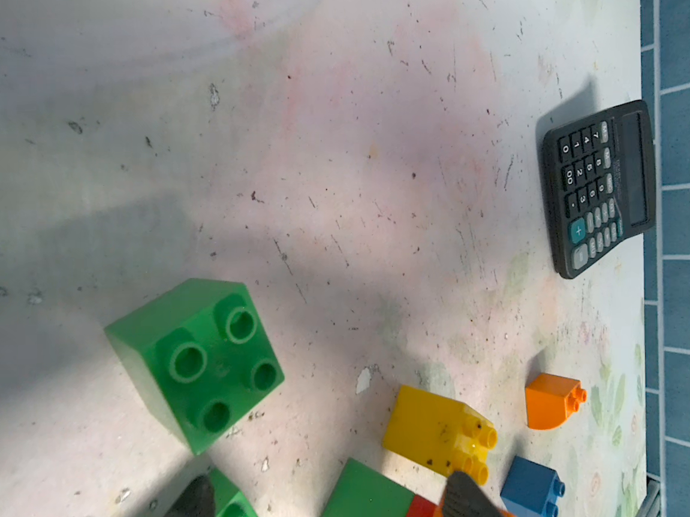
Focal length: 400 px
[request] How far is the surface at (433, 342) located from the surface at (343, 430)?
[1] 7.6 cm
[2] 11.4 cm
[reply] 1
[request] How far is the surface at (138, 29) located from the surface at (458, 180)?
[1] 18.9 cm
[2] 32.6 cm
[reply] 1
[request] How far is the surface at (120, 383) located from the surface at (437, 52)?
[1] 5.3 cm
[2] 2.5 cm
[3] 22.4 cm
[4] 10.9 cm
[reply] 3
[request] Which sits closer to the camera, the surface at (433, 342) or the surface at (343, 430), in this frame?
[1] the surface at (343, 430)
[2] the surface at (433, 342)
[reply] 1
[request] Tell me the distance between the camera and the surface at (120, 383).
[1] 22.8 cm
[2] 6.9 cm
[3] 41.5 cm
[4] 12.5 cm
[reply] 4
